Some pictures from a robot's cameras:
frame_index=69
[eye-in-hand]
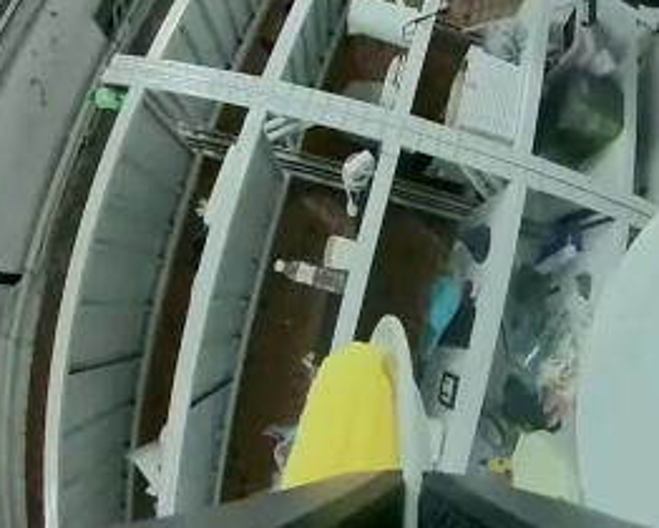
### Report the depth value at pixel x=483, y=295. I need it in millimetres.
1095 millimetres

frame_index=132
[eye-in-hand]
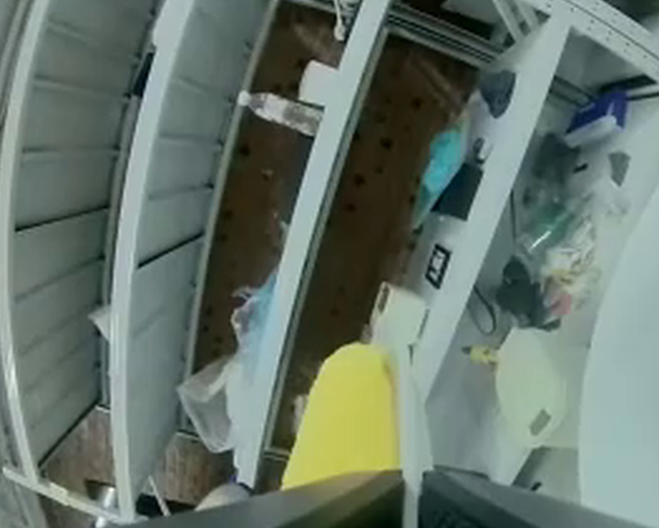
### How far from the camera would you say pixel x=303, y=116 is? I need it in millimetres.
904 millimetres

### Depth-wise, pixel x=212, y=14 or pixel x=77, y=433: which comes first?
pixel x=212, y=14

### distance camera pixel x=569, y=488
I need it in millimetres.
915 millimetres

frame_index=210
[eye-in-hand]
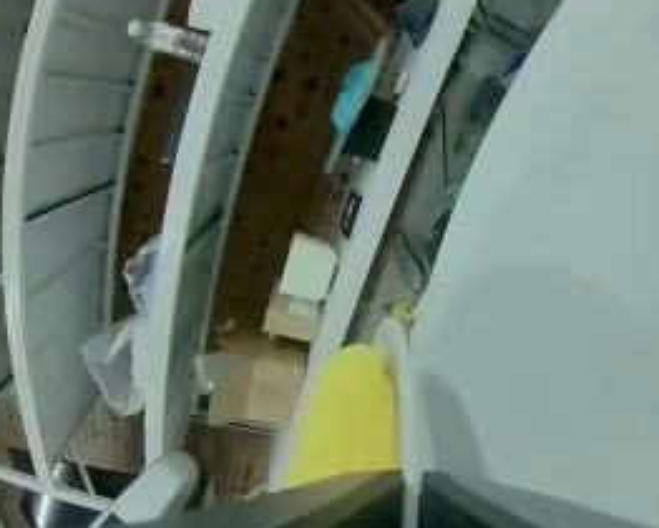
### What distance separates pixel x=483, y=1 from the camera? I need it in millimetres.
1094 millimetres

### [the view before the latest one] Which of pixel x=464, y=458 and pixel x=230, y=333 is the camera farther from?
pixel x=230, y=333

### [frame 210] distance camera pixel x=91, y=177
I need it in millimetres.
1182 millimetres

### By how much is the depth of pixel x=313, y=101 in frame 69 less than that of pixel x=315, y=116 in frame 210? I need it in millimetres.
229 millimetres

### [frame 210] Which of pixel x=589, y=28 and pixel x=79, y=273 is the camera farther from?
pixel x=79, y=273

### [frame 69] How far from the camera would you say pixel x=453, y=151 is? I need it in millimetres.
1083 millimetres

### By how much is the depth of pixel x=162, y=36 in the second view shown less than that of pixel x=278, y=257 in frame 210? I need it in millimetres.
736 millimetres

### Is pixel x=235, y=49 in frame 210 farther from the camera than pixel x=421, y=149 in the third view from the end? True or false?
false

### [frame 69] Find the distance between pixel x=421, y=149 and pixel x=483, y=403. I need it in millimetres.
1110 millimetres

